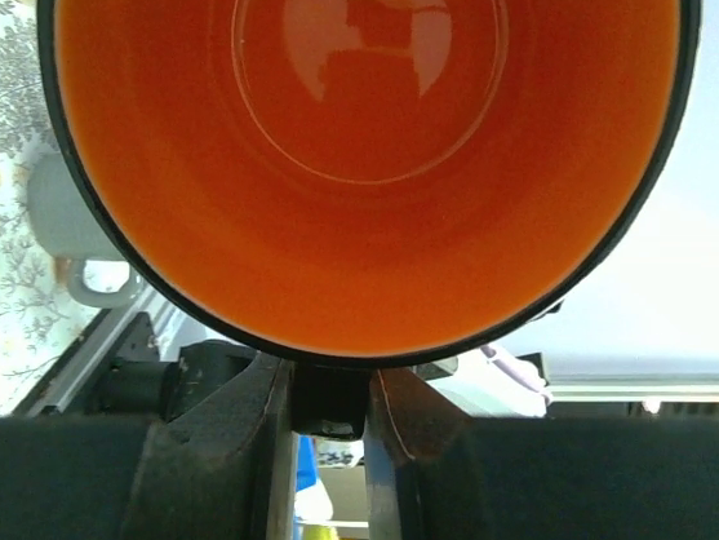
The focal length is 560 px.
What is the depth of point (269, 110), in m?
0.136
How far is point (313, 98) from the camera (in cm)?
13.9
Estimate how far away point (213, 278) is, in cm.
9.0
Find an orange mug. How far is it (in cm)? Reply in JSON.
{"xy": [368, 119], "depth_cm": 13.9}
